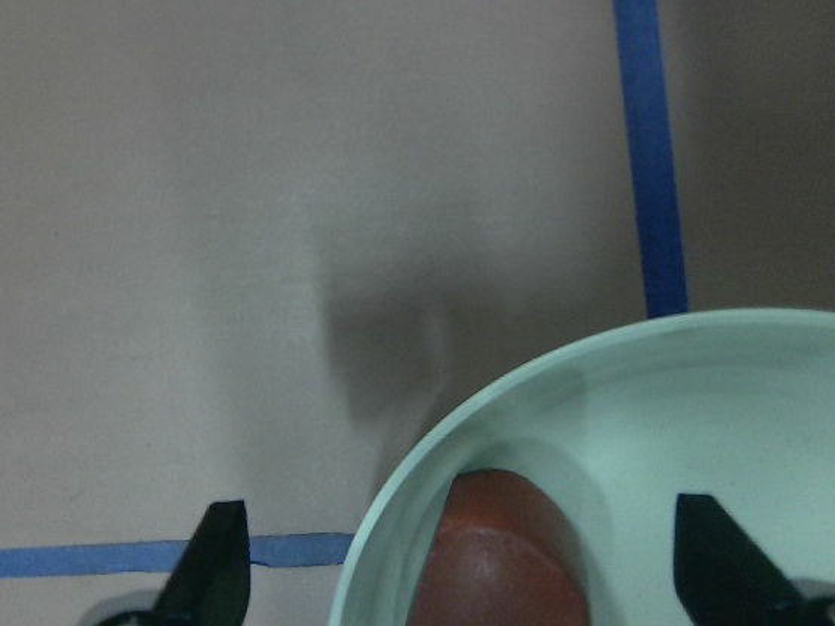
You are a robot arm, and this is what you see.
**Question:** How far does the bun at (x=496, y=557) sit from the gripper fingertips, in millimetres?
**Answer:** 14 millimetres.

